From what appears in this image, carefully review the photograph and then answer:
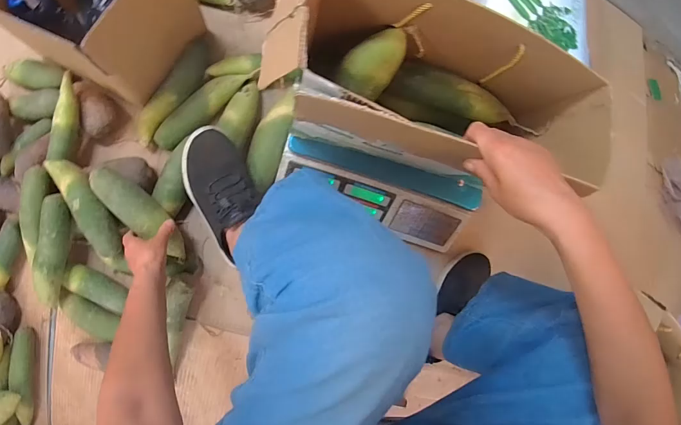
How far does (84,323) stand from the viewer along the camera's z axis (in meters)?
0.578

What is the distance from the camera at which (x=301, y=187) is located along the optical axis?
0.434 meters

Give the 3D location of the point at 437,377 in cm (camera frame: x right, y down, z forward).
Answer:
(20.0, 32.3, 72.8)

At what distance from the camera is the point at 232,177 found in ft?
1.912

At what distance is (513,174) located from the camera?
31.7 cm

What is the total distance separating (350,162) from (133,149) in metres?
0.404

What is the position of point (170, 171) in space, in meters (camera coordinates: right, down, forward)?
(-0.273, -0.072, 0.601)

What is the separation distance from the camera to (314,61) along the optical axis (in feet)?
1.628

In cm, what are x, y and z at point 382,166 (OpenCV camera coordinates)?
(6.6, -7.2, 61.2)

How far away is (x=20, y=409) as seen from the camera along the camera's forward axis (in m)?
0.543

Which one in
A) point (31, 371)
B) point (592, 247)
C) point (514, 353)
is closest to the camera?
point (592, 247)

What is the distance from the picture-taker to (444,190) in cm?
62.8

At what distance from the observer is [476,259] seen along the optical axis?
2.352 feet

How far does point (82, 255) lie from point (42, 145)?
0.228 metres

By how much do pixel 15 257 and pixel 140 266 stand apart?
379 mm

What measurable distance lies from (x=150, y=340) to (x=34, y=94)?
594 millimetres

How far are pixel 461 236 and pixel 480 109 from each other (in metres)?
0.264

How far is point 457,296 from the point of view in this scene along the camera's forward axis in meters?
0.656

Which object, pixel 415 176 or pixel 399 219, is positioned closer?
pixel 415 176

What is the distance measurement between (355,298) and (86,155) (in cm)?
66.8

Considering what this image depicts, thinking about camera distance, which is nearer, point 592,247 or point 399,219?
point 592,247

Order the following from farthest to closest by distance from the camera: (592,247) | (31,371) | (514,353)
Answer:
(31,371)
(514,353)
(592,247)

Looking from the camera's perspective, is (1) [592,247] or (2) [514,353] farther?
(2) [514,353]
